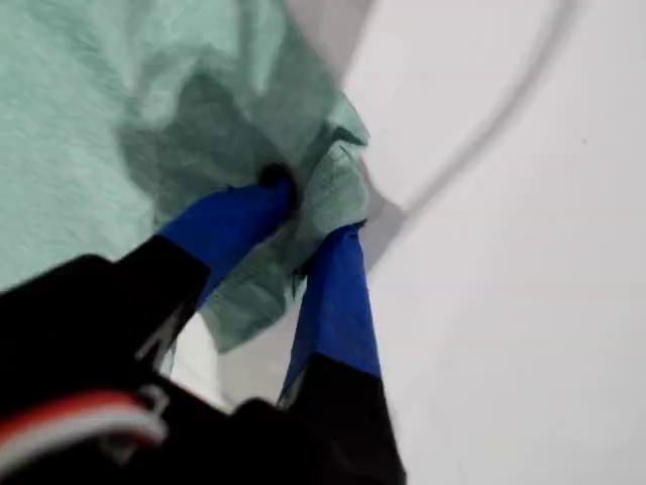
(1) what depth is the surface at (444,439) at
A rough figure will do.
Solution: Close to 0.24 metres.
(2) Tell me how far into the scene the surface at (485,103) sits, measured from the camera. A rough figure will do.
Solution: It's 0.16 metres away.
(3) Estimate the real-world distance between the surface at (605,359) and the surface at (407,211). A rough figure will do.
Solution: approx 0.10 metres
(4) In terms of depth, which comes first from the camera: the surface at (605,359) or the surface at (422,85)?
Solution: That would be the surface at (422,85).
(5) Estimate how far the surface at (485,103) lies from the surface at (444,439) in the physical scene. A rough figure will do.
Solution: I get 0.16 metres.
(6) Tell which is farther away: the surface at (642,290) or the surface at (577,22).
Solution: Probably the surface at (642,290).
(7) Give me the range from the camera to the surface at (407,211). A rough figure will do.
Solution: 0.18 metres from the camera.
